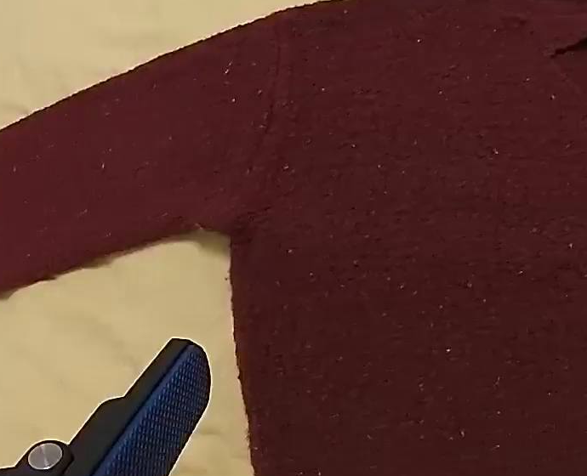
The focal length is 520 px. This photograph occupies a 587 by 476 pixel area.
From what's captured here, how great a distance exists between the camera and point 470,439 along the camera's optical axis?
0.899 ft

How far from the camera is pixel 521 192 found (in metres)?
0.312

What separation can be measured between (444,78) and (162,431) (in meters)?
0.325

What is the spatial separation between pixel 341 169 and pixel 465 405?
0.171m

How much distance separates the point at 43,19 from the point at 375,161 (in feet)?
1.483

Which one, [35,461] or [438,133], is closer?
[35,461]

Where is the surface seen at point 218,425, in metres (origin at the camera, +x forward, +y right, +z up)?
(0.323, -0.053, -0.119)

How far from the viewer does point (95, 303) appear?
1.219 feet

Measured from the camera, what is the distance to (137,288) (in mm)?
366

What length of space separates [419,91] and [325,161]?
0.085m

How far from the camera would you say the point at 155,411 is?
9.6cm

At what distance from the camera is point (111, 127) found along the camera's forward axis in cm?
41.5

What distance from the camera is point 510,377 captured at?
0.279 meters

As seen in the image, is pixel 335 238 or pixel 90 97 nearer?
pixel 335 238

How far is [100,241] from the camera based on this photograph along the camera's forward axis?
1.244 feet

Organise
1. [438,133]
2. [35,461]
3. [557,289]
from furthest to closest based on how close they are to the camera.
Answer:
[438,133], [557,289], [35,461]

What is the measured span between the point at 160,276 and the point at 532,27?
335 mm

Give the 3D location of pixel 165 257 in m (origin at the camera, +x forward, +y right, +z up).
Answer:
(0.368, -0.092, -0.015)

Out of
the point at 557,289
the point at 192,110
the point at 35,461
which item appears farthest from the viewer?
the point at 192,110

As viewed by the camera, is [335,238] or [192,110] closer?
[335,238]

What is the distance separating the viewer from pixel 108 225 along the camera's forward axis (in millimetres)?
382

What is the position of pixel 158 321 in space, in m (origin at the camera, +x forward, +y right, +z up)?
(0.353, -0.095, -0.058)

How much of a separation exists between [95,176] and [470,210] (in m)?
0.287
